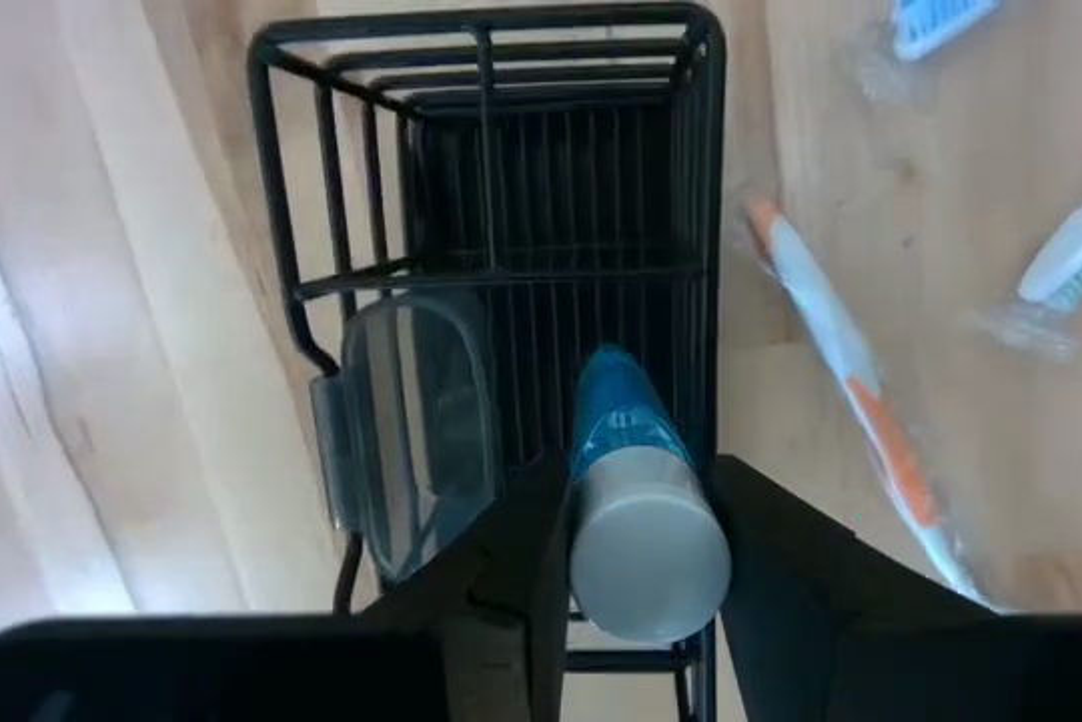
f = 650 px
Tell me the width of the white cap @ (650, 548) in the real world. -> The white cap @ (650, 548) has a width of 0.8 inches.
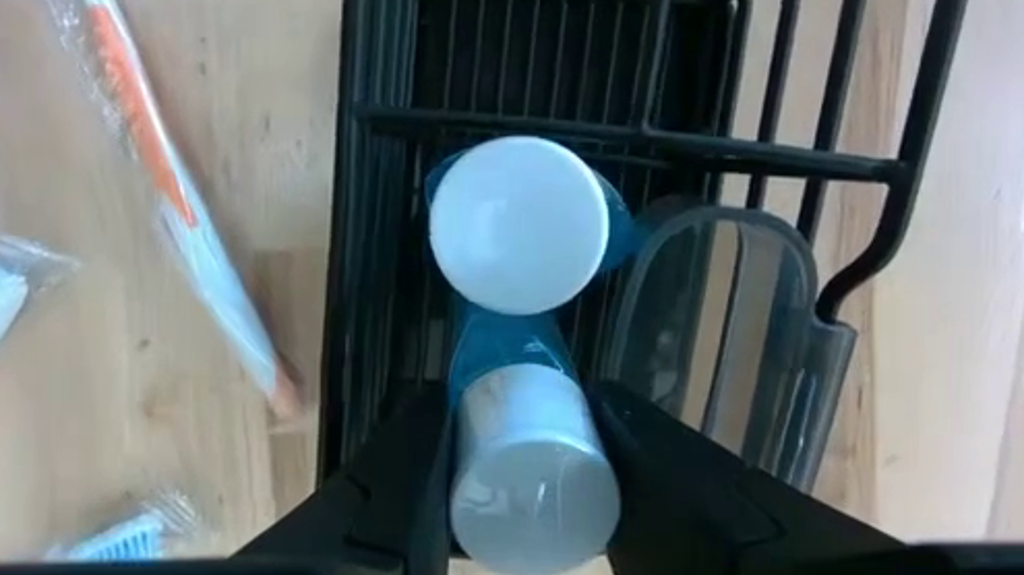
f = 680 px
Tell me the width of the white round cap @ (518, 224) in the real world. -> The white round cap @ (518, 224) has a width of 0.9 inches.
